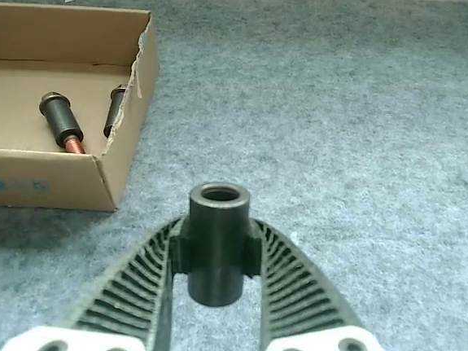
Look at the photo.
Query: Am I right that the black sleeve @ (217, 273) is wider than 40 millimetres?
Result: no
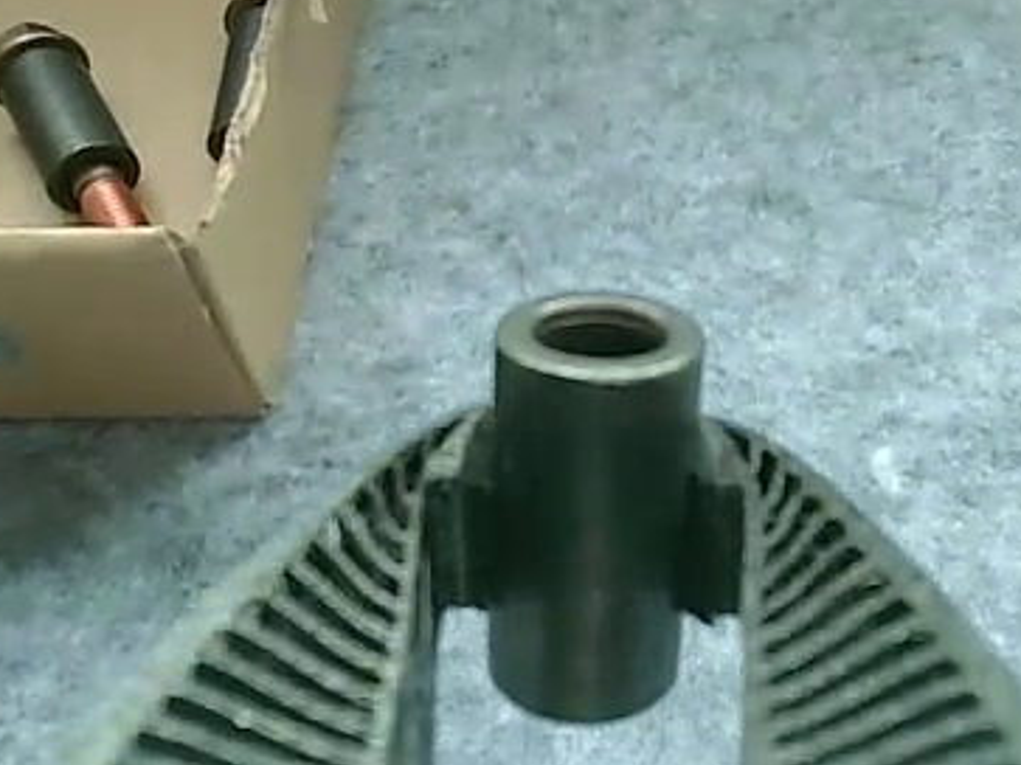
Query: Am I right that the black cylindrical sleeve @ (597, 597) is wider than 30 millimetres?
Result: no
